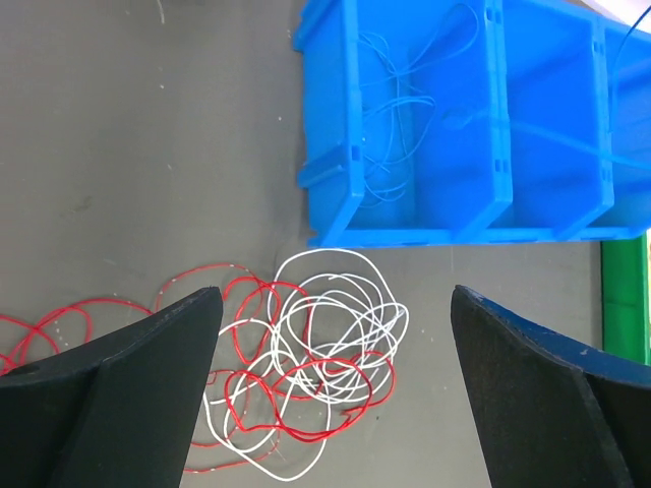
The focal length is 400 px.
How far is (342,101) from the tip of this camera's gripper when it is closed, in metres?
0.201

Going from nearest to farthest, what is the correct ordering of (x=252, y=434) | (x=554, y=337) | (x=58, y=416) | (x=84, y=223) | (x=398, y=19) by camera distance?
(x=58, y=416) → (x=554, y=337) → (x=84, y=223) → (x=252, y=434) → (x=398, y=19)

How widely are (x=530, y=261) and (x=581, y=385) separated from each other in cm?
49.8

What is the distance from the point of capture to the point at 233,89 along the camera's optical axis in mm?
362

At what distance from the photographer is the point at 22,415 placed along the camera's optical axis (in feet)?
0.185

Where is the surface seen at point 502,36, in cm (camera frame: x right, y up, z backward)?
(15.6, 18.9, -35.5)

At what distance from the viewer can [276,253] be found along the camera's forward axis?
1.221 feet

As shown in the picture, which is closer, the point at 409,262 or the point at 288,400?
the point at 288,400

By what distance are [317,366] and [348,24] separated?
0.294 m

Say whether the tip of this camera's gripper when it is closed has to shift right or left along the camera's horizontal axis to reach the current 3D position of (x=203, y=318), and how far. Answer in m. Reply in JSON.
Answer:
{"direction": "left", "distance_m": 0.043}

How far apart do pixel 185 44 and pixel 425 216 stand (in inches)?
11.15

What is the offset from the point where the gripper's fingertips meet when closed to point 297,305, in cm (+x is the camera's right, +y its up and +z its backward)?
(-3.3, -3.9, -23.0)

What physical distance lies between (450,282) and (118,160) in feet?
1.174

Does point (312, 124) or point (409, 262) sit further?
point (409, 262)

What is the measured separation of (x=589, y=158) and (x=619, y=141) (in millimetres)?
165

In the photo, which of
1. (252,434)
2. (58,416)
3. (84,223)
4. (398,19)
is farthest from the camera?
(398,19)

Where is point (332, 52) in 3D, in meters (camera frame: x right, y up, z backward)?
(0.001, 0.158, -0.323)

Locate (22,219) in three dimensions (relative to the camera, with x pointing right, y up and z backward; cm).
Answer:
(-22.8, 1.9, -29.1)

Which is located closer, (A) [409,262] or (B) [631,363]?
(B) [631,363]

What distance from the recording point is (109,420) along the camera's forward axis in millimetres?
77

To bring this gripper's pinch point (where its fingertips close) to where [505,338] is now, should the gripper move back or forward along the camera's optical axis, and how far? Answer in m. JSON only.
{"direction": "back", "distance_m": 0.050}

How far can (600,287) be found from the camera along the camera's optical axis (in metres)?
0.577

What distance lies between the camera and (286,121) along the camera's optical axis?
1.254 feet

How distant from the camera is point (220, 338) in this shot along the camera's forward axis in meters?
0.347

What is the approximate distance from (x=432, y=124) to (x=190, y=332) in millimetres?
367

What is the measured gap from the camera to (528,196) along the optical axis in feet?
1.594

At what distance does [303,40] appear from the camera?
37.3 cm
